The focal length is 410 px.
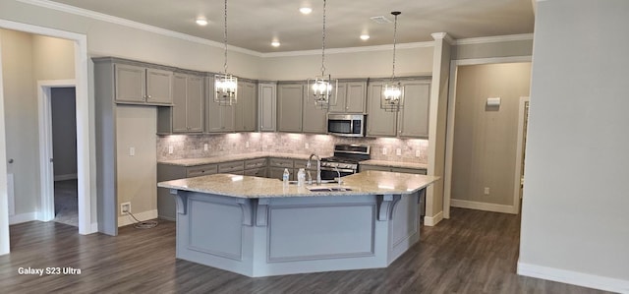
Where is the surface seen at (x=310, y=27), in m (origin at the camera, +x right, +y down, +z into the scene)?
(-0.06, -1.76, 6.03)

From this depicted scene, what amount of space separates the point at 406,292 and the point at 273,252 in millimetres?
1368

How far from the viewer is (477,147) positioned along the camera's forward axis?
7.74 m

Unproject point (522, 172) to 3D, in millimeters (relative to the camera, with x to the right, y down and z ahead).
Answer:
(3810, 468, 7543)

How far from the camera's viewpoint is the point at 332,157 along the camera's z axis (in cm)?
761

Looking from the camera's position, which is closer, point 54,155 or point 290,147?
point 290,147

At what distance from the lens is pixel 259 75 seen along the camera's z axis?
28.4 ft

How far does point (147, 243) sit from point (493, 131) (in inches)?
241

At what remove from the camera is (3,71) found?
5.84m

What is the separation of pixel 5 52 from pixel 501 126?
808cm

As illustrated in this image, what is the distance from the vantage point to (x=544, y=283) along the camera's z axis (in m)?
4.25

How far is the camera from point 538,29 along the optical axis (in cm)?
425

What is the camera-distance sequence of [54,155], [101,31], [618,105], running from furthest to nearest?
[54,155] > [101,31] > [618,105]

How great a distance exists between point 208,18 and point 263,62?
3078 millimetres

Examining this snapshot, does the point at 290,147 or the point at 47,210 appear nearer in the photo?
the point at 47,210

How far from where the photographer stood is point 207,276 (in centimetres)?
419

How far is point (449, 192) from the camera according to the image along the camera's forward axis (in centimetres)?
693

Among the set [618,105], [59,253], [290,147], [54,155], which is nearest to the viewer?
[618,105]

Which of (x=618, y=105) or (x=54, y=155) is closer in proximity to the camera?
(x=618, y=105)

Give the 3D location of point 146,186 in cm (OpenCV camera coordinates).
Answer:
(-261, 61, 640)

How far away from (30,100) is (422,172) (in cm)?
610

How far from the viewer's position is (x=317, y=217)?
4.32 metres

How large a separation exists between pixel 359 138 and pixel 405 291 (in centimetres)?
405
